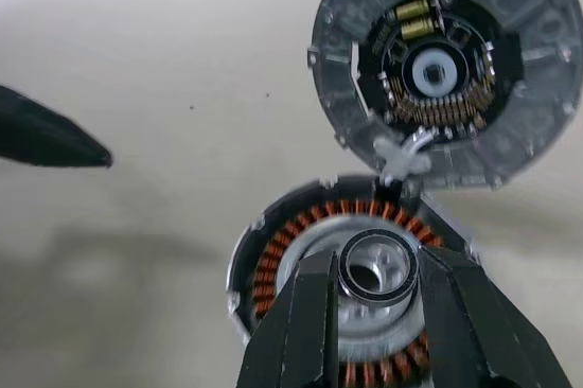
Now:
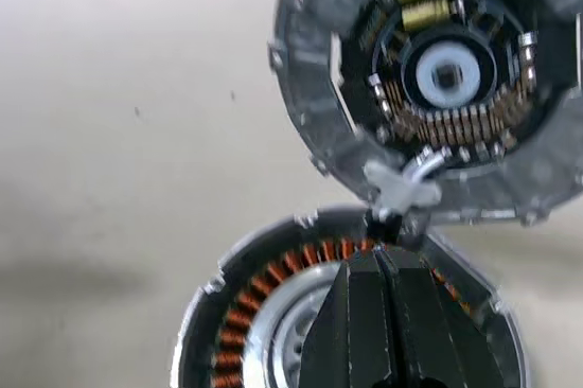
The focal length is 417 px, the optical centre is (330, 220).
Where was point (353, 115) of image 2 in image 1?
[367, 101]
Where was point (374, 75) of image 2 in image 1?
[382, 72]
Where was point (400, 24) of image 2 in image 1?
[399, 35]
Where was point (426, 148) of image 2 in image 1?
[420, 128]
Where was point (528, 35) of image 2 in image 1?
[488, 43]
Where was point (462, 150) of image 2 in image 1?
[447, 129]
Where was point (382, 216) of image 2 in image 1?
[387, 182]
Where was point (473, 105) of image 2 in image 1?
[453, 94]
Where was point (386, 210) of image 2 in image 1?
[390, 177]
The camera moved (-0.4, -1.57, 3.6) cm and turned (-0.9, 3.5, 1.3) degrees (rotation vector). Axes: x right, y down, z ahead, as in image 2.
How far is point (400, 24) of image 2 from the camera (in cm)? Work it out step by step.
In image 1: (399, 35)
Lens distortion: small
Without the rotation = (399, 35) rotated by (0.9, -3.5, -1.3) degrees = (369, 27)
Disparity in x = 369 - 400 = -31 px
Pixels from centre = 369 - 330 = 39 px
Depth = (focal length * move right - pixels from centre * move ahead) / disparity = (417 * (-0.4) - 39 * 3.6) / (-31) = (-166.8 - 140.4) / (-31) = -307.2 / (-31) = 9.9 cm
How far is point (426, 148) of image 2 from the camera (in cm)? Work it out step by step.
In image 1: (420, 128)
Lens distortion: small
Without the rotation = (420, 128) rotated by (0.9, -3.5, -1.3) degrees = (392, 120)
Disparity in x = 392 - 426 = -34 px
Pixels from centre = 392 - 330 = 62 px
Depth = (focal length * move right - pixels from centre * move ahead) / disparity = (417 * (-0.4) - 62 * 3.6) / (-34) = (-166.8 - 223.2) / (-34) = -390 / (-34) = 11.5 cm
